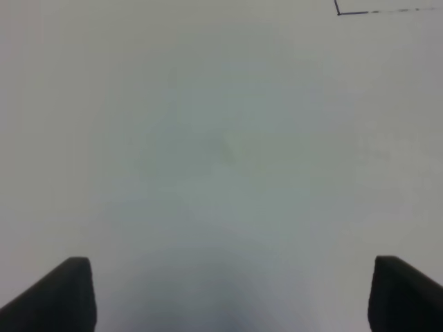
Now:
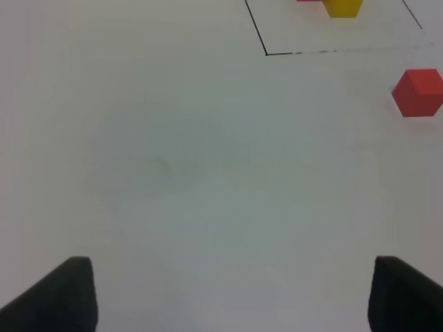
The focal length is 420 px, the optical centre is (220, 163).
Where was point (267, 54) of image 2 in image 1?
[339, 13]
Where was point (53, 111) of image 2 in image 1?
[113, 86]
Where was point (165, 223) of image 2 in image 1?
[227, 213]
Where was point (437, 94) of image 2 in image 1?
out of view
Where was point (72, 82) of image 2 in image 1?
[130, 53]
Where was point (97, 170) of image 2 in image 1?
[159, 154]
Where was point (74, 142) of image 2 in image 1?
[135, 123]
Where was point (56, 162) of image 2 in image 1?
[119, 144]
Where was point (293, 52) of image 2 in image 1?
[369, 11]
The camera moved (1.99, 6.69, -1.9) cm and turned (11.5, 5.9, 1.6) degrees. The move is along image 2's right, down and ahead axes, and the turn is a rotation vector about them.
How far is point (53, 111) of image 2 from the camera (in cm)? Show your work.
Same point in image 1: (113, 86)
Lens distortion: small
Corrected for the turn = (113, 86) rotated by (-11.5, -5.9, -1.6) degrees = (67, 174)
Parallax in y = 174 - 111 = 63 px
Pixels from centre = 174 - 163 = 11 px
Depth = (focal length * move down - pixels from centre * move ahead) / parallax = (420 * 6.69 - 11 * (-1.9)) / 63 = (2809.8 - (-20.9)) / 63 = 2830.7 / 63 = 44.9 cm
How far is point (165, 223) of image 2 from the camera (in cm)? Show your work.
Same point in image 1: (227, 213)
Lens distortion: small
Corrected for the turn = (227, 213) rotated by (-11.5, -5.9, -1.6) degrees = (186, 303)
Parallax in y = 303 - 223 = 80 px
Pixels from centre = 303 - 163 = 140 px
Depth = (focal length * move down - pixels from centre * move ahead) / parallax = (420 * 6.69 - 140 * (-1.9)) / 80 = (2809.8 - (-266)) / 80 = 3075.8 / 80 = 38.4 cm
